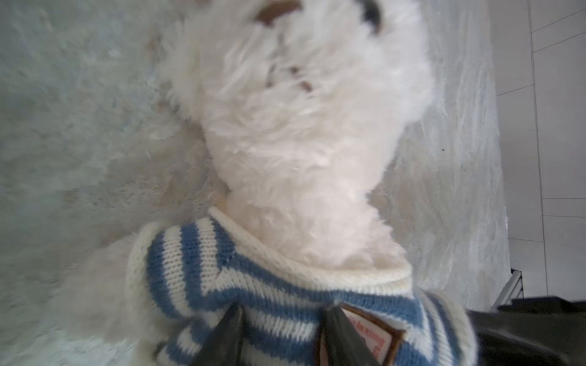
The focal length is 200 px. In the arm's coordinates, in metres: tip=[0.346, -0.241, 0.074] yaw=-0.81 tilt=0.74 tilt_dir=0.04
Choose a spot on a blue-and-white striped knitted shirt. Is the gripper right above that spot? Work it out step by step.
Blue-and-white striped knitted shirt: pixel (198, 268)
Spot straight below the gripper: (280, 313)
Error right in the image ≈ -0.035 m
Error up in the image ≈ 0.022 m
Image right, in the arm's axes = (cos(yaw), sin(yaw)) = (cos(-0.81), sin(-0.81)) = (0.689, -0.724)
Image up, in the arm's axes = (-sin(yaw), cos(yaw)) = (0.724, 0.689)
Move = error right * image right + error up * image up = -0.035 * (0.689, -0.724) + 0.022 * (0.724, 0.689) = (-0.008, 0.040) m
Goal = tip + move = (0.346, -0.241) + (-0.008, 0.040) = (0.338, -0.201) m
Distance to move = sqrt((-0.008)^2 + 0.040^2) = 0.041 m
Lined up (within 0.02 m)? 0.041 >= 0.02, so no
